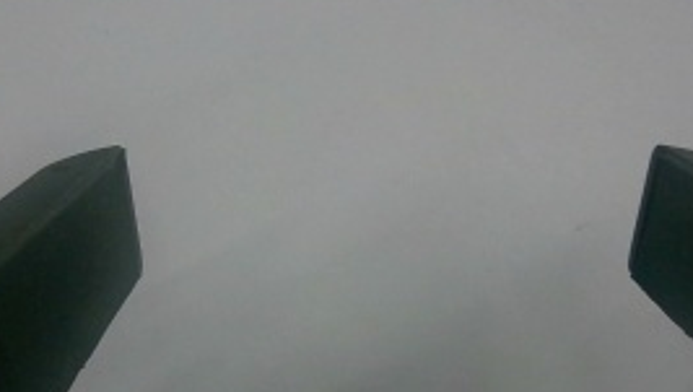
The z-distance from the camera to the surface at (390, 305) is 13.6 cm.
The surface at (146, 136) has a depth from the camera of 18.5 cm.
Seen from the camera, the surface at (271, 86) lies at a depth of 19.7 cm.
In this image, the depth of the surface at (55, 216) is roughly 7.3 cm.
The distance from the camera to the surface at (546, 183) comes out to 15.8 cm.
